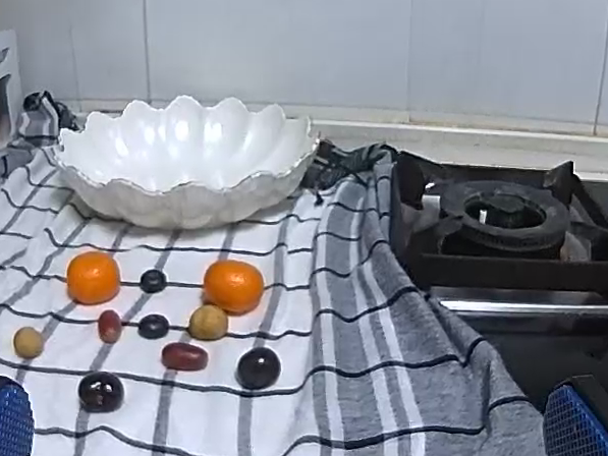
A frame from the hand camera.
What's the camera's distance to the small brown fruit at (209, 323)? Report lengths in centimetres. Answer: Its depth is about 44.1 centimetres.
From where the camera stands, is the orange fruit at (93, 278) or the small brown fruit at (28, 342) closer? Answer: It's the small brown fruit.
